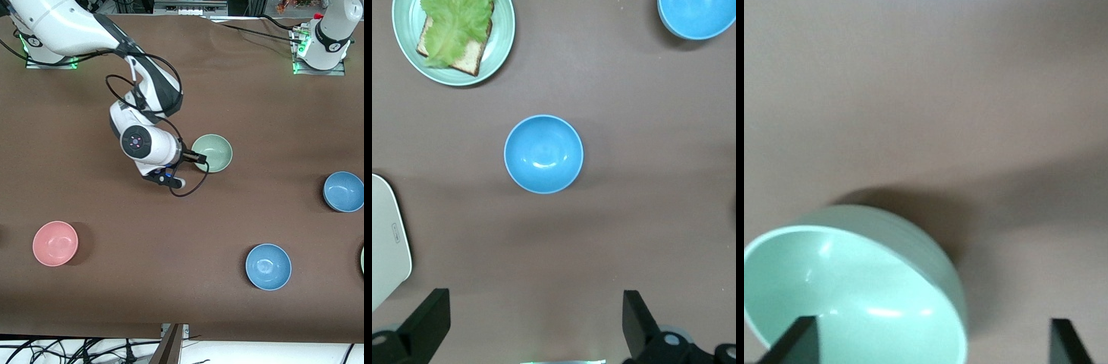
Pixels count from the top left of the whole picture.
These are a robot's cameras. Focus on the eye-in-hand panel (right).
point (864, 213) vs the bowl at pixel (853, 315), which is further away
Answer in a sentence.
The bowl at pixel (853, 315) is the more distant one.
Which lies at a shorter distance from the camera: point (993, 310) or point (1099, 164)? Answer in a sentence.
It's point (1099, 164).
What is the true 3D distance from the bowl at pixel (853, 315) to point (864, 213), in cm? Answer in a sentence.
It comes to 9.4 centimetres.
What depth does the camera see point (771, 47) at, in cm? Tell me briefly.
22.3 centimetres, roughly.
